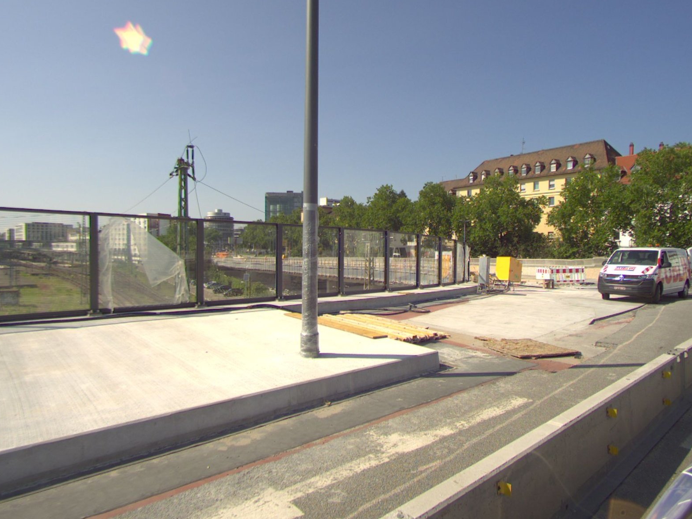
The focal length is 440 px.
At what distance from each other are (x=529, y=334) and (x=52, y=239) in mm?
9032

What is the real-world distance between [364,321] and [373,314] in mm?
1180

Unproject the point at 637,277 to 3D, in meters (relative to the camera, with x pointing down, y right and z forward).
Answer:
(0.60, 10.17, 15.37)

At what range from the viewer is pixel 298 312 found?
8.73m

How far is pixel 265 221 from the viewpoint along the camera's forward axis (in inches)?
407

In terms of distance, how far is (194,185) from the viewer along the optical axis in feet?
64.7

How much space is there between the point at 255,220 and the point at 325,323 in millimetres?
3643

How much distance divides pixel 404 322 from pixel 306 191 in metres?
4.69

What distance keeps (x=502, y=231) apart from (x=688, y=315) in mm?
66426

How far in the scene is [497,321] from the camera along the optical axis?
10.2 m

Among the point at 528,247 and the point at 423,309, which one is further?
the point at 528,247

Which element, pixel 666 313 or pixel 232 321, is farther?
pixel 666 313

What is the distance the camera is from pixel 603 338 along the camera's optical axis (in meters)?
7.82

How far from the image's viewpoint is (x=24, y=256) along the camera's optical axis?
24.1ft

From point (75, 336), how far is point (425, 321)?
22.1ft

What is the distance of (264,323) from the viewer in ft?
25.0

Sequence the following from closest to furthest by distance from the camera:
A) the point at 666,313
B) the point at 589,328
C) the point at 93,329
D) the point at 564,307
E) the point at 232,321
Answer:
1. the point at 93,329
2. the point at 232,321
3. the point at 589,328
4. the point at 666,313
5. the point at 564,307

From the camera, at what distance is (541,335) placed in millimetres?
8772

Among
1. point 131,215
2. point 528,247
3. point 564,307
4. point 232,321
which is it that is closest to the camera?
point 232,321

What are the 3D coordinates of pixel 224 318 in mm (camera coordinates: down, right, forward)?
(1033, -2215, 8048)

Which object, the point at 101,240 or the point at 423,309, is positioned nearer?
the point at 101,240

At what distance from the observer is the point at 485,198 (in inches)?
3035

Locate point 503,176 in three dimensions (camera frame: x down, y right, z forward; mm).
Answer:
(-14491, 28397, 79418)
